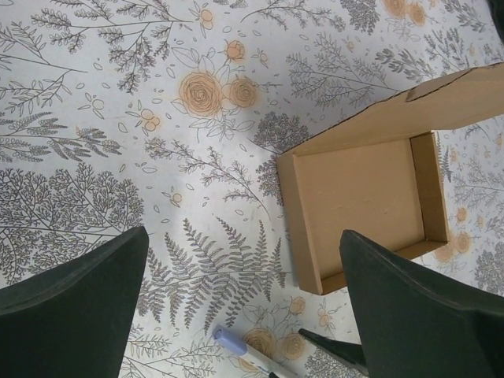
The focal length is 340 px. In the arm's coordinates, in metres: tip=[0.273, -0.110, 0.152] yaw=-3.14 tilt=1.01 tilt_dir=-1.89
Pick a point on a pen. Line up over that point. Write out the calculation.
Pen: pixel (227, 339)
Spot straight below the gripper: (167, 224)
Gap right in the image ≈ 0.053 m
Gap up in the image ≈ -0.100 m
Image right, in the arm's axes = (cos(yaw), sin(yaw)) = (cos(-3.14), sin(-3.14)) = (-1.000, -0.002)
Image up, in the arm's axes = (-sin(yaw), cos(yaw)) = (0.002, -1.000)
Move = gap right × image right + gap up × image up = 0.053 × (-1.000, -0.002) + (-0.100) × (0.002, -1.000) = (-0.053, 0.100) m
New position = tip + move = (0.273, -0.110) + (-0.053, 0.100) = (0.220, -0.010) m
Length of the move = √((-0.053)² + 0.100²) = 0.113 m
Already lined up (within 0.02 m)? 0.113 ≥ 0.02, so no
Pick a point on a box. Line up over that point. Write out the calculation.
Box: pixel (358, 175)
Spot straight below the gripper: (167, 224)
Gap right in the image ≈ 0.210 m
Gap up in the image ≈ 0.052 m
Image right, in the arm's axes = (cos(yaw), sin(yaw)) = (cos(-3.14), sin(-3.14)) = (-1.000, -0.002)
Image up, in the arm's axes = (-sin(yaw), cos(yaw)) = (0.002, -1.000)
Move = gap right × image right + gap up × image up = 0.210 × (-1.000, -0.002) + 0.052 × (0.002, -1.000) = (-0.210, -0.052) m
New position = tip + move = (0.273, -0.110) + (-0.210, -0.052) = (0.063, -0.162) m
Length of the move = √((-0.210)² + (-0.052)²) = 0.216 m
Already lined up (within 0.02 m)? 0.216 ≥ 0.02, so no
